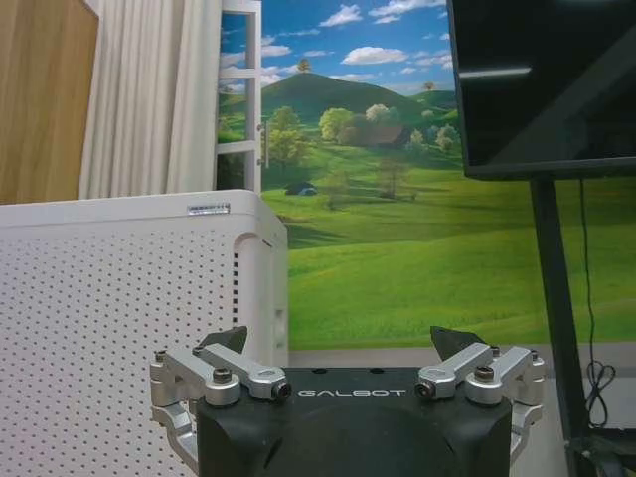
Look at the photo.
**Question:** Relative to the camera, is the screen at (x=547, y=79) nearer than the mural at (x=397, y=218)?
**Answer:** yes

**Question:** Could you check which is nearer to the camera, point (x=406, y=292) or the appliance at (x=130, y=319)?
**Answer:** appliance at (x=130, y=319)

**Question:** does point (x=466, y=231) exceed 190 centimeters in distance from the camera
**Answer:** no

